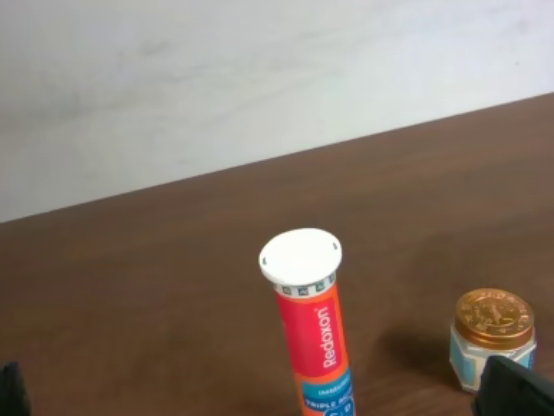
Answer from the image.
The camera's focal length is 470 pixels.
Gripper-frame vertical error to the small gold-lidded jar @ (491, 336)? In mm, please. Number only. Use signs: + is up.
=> -86
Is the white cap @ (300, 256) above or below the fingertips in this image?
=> above
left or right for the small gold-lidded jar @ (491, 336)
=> right
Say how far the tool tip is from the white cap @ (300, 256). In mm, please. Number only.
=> 90
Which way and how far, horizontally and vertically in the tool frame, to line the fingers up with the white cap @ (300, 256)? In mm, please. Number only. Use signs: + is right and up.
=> 17, -20
